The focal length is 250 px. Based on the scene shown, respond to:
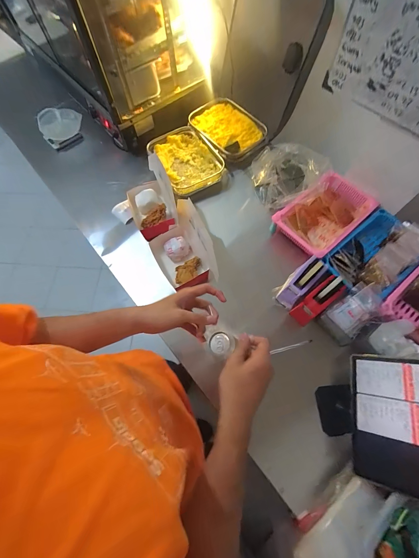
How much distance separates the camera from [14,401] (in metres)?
0.203

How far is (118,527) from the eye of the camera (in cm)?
18.3

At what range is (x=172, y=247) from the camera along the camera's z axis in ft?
2.536

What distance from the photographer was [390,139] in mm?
689

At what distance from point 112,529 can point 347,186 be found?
3.189ft

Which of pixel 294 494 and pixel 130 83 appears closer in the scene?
pixel 294 494

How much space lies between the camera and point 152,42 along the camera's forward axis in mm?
815

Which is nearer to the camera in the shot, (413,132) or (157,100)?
(413,132)

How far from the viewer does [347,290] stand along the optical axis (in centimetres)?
69.1

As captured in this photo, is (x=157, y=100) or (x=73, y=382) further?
(x=157, y=100)

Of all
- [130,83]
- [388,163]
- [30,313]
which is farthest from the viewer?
[130,83]

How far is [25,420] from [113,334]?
0.213 meters

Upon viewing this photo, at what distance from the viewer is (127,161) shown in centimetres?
102.7

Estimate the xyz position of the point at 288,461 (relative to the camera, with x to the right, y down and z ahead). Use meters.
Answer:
(0.225, 0.521, 0.710)

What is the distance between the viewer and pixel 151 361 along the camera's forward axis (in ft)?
1.949

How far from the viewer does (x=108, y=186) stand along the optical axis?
3.924 feet

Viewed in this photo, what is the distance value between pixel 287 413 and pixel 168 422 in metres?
0.565

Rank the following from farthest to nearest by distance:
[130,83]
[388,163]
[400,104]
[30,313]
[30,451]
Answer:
[130,83]
[388,163]
[400,104]
[30,313]
[30,451]

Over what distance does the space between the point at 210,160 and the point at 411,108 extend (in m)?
0.597

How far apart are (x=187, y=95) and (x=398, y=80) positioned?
0.696m

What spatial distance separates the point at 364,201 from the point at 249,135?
1.604 feet

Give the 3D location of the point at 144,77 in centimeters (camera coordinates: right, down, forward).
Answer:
(-21.6, -67.0, 83.0)

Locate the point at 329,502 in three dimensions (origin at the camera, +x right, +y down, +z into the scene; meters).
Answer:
(0.274, 0.510, 0.570)
